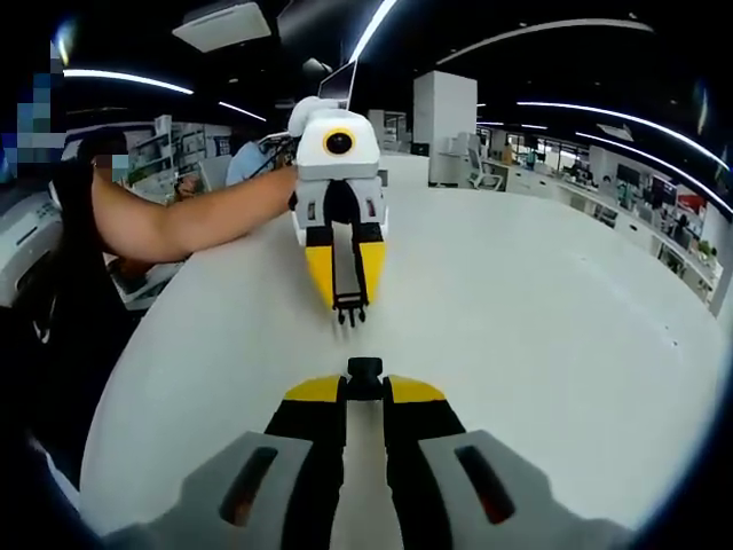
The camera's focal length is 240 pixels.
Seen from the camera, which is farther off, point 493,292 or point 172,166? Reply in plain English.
Between point 172,166 and point 493,292, the one that lies farther from the camera is point 172,166.
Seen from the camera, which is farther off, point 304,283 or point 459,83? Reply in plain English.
Between point 459,83 and point 304,283, the one that lies farther from the camera is point 459,83.
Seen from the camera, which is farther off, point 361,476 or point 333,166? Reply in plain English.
Between point 333,166 and point 361,476, the one that lies farther from the camera is point 333,166.
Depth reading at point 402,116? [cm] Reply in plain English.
From the lens, point 402,116 is about 508.6 centimetres away.
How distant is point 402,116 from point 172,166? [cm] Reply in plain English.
The distance of point 172,166 from point 402,116 is about 559.7 centimetres.
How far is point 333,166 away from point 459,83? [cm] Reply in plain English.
In the real scene, point 333,166 and point 459,83 are separated by 523.3 centimetres, point to point.
